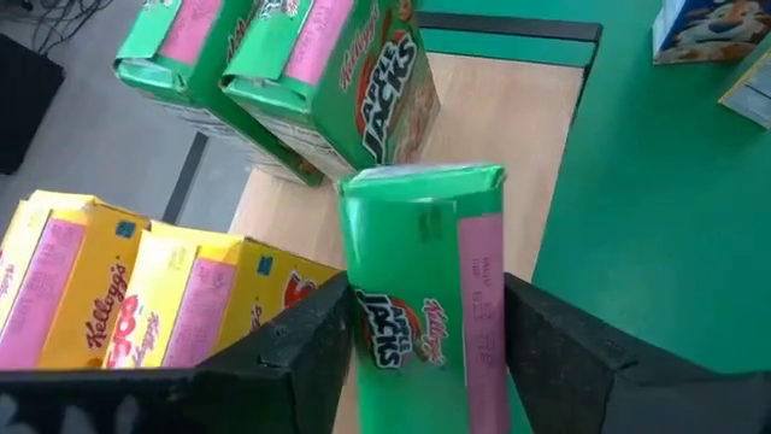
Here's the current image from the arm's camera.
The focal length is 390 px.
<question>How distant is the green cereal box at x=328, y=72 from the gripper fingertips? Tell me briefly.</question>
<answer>Looks like 76 millimetres.</answer>
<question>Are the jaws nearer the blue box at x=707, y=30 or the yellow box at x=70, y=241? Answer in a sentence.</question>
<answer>It's the yellow box.</answer>
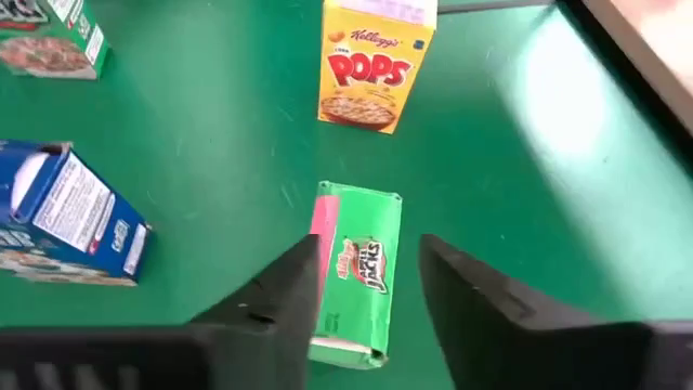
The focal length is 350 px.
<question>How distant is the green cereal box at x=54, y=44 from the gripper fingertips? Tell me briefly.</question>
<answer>Looks like 331 millimetres.</answer>
